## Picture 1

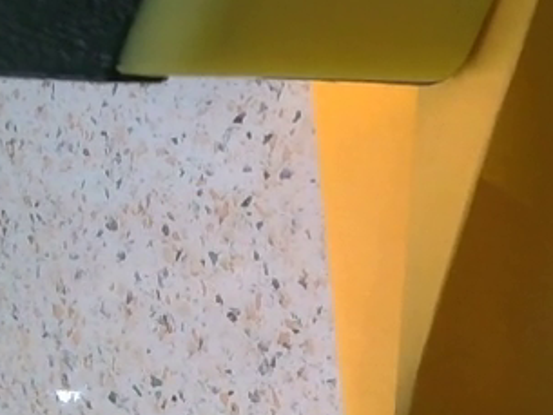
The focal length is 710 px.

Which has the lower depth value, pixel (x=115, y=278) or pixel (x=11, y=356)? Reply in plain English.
Pixel (x=115, y=278) sits closer.
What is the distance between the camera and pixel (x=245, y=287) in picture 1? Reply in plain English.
About 5.5in from the camera.
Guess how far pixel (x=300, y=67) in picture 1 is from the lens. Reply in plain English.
Maybe 2.5in.
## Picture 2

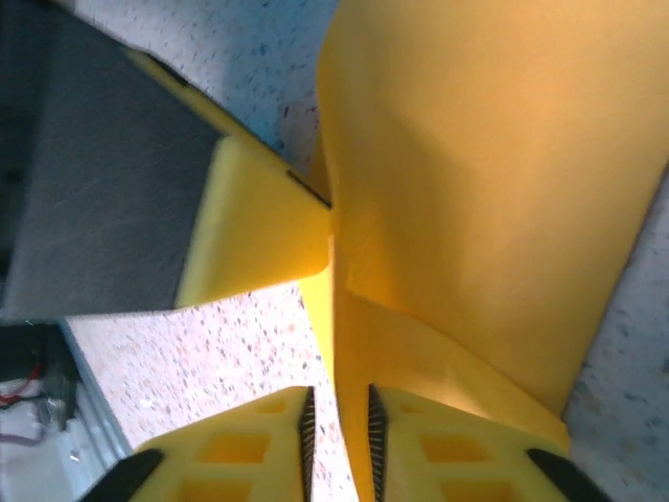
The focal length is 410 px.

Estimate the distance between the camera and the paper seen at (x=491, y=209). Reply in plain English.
About 3.8in from the camera.
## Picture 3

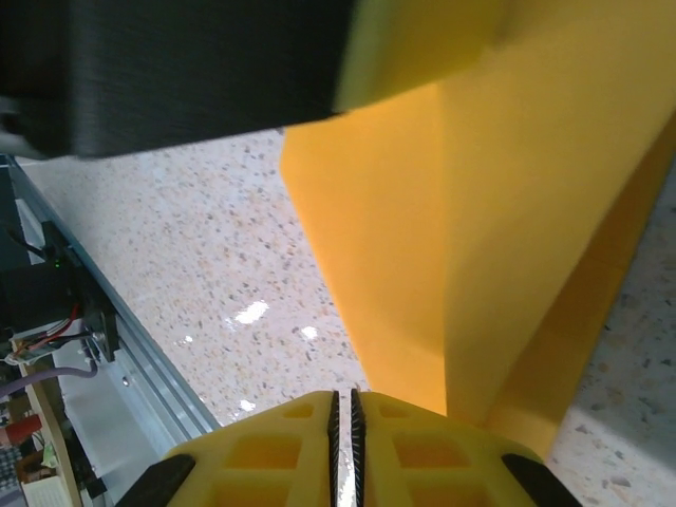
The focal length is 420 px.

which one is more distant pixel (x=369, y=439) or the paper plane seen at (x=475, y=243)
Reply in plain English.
The paper plane seen at (x=475, y=243) is the more distant one.
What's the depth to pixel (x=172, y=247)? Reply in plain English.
Estimated at 9.4in.
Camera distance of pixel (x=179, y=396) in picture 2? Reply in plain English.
I'd say 8.6in.
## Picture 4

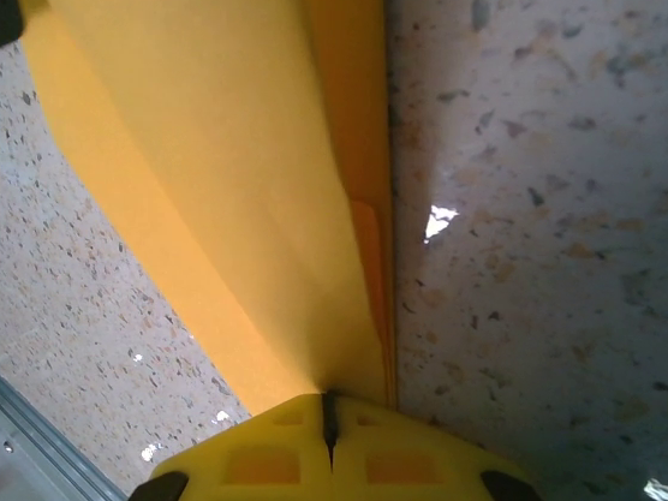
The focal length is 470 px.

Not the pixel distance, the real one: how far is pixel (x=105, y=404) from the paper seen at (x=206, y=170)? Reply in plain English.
approx 5.6in
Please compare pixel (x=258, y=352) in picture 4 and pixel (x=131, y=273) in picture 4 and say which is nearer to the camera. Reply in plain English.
pixel (x=258, y=352) in picture 4
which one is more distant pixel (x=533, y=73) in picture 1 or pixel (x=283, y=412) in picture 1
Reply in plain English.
Pixel (x=283, y=412) in picture 1, it's more distant.
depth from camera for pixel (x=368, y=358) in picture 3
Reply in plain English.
Approximately 5.5in.
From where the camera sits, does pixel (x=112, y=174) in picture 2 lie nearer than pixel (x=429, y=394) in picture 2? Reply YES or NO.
YES.
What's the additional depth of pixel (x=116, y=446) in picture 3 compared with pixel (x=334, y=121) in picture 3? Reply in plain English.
By about 15.6in.
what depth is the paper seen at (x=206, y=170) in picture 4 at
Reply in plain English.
Depth: 3.3in.
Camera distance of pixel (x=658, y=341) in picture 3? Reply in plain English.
Estimated at 3.1in.
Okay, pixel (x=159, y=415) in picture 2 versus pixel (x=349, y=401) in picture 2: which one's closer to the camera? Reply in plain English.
pixel (x=349, y=401) in picture 2
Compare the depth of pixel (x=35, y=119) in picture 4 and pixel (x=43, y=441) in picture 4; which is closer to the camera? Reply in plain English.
It's pixel (x=35, y=119) in picture 4.
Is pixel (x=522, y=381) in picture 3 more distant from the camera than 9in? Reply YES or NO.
NO.
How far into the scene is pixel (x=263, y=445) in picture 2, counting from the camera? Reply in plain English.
The camera is 2.7in from pixel (x=263, y=445) in picture 2.
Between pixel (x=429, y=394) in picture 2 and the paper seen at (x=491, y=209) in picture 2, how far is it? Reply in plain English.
It's about 1.9in.
